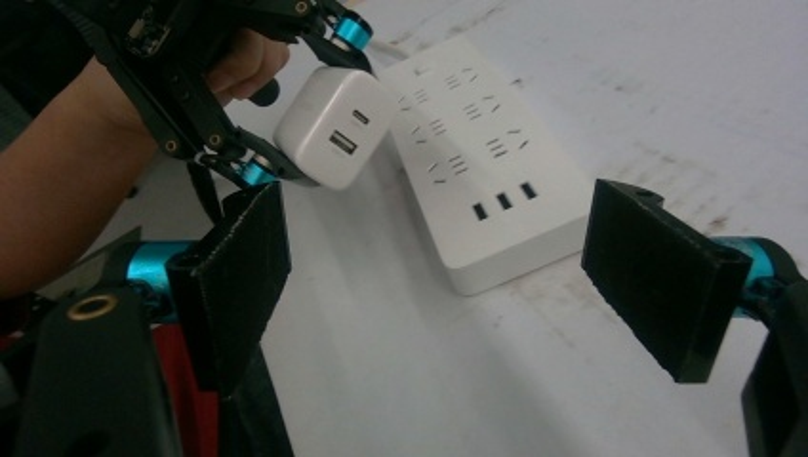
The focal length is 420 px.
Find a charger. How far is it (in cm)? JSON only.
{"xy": [334, 128], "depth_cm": 16.5}
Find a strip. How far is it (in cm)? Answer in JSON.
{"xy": [486, 143], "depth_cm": 25.5}
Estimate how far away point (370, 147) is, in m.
0.174
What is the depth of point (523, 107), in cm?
26.4
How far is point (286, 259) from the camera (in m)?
0.117
